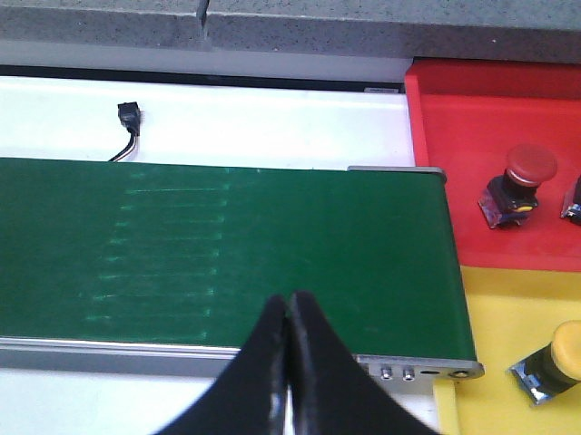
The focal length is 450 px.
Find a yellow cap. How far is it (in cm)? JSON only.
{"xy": [566, 346], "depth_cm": 27.3}
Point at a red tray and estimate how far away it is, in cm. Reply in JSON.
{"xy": [473, 109], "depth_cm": 49.2}
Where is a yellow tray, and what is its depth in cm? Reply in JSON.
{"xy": [517, 307], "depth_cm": 36.4}
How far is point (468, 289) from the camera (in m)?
0.367
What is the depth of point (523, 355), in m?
0.342
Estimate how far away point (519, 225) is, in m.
0.405
